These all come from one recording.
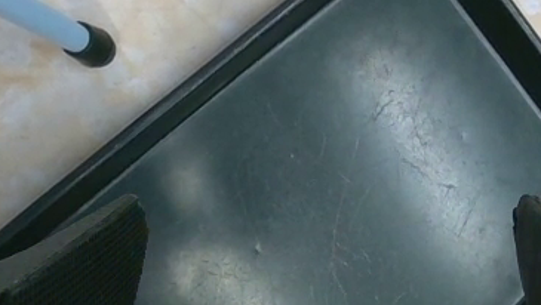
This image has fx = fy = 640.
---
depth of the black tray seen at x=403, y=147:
36.4 cm
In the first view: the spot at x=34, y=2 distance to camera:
26.4 cm
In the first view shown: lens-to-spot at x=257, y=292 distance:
34.7 cm
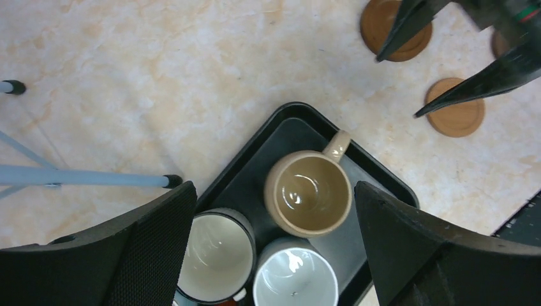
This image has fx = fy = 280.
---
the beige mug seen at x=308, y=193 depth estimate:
33.7 cm
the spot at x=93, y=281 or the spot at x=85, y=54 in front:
The spot at x=93, y=281
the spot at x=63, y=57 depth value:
38.9 cm
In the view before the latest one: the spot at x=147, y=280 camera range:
33.6 cm
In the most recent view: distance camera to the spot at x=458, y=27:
42.7 cm
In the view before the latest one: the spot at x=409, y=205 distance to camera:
36.4 cm
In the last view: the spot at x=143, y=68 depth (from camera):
39.2 cm
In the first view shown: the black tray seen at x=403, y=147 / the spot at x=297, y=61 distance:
7.9 cm
